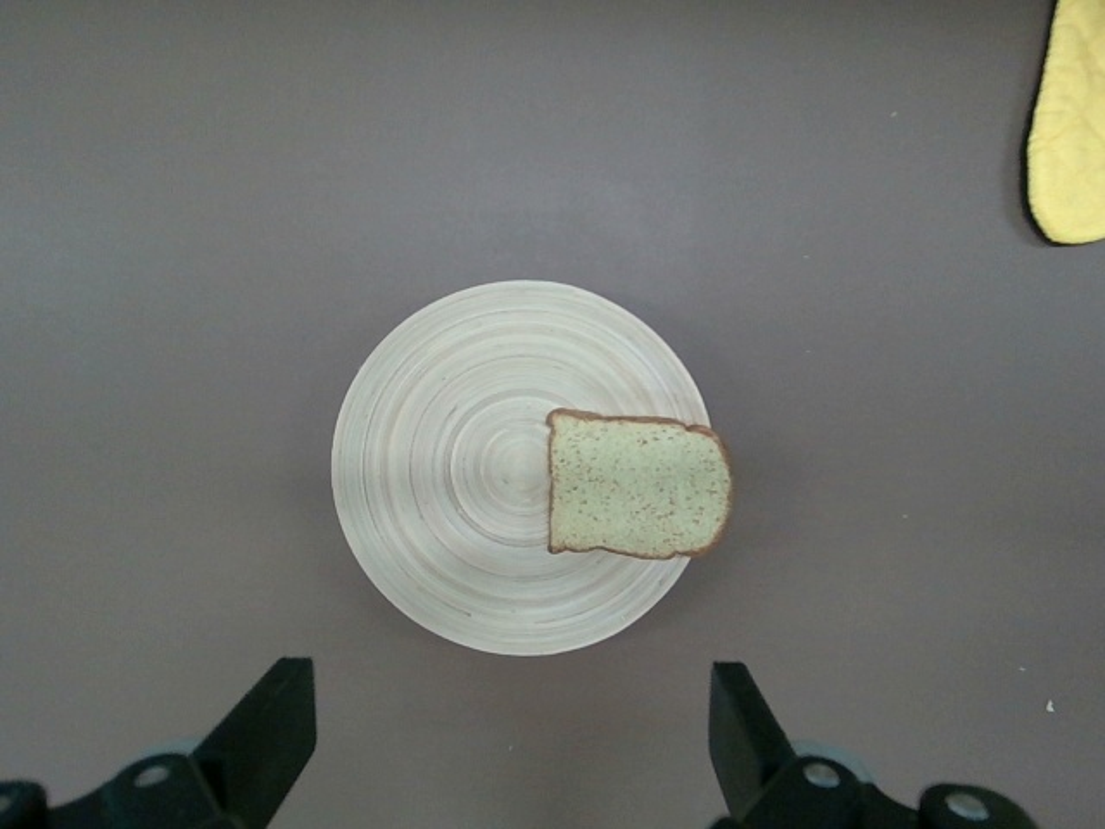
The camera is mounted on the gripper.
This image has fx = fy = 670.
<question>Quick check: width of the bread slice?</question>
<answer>Approximately 14.0 centimetres.</answer>
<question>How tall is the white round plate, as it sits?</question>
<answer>Approximately 3.6 centimetres.</answer>
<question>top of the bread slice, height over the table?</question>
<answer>Approximately 6.2 centimetres.</answer>
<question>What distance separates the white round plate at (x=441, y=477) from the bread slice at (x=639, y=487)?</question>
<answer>Approximately 16.3 centimetres.</answer>
